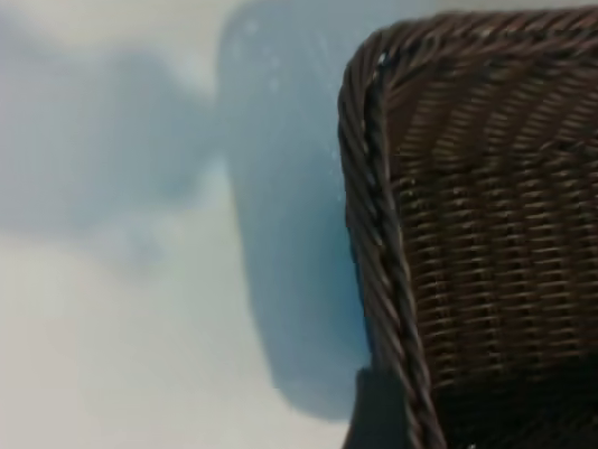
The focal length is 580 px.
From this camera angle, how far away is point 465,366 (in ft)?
0.882

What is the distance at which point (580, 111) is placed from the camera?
0.855 feet

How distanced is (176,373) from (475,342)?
136 millimetres

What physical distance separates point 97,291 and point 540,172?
211 mm

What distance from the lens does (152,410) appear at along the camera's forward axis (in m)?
0.242

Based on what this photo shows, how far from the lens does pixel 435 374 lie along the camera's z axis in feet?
0.873

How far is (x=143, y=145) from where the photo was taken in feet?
0.793

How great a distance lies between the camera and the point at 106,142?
23.8cm

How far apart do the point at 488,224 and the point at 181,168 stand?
14.5 cm

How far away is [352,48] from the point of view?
0.878 feet

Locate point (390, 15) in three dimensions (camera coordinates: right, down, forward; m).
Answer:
(0.043, -0.100, 0.274)

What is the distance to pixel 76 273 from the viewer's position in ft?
0.770

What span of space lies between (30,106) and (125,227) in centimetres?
6.0

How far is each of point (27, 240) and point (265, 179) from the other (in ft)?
0.327

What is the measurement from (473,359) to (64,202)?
0.192 meters

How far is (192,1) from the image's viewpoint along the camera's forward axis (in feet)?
0.810

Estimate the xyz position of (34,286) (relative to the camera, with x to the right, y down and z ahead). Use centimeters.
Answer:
(-10.4, 2.4, 23.0)

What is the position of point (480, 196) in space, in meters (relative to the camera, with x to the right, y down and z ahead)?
(0.086, -0.013, 0.275)
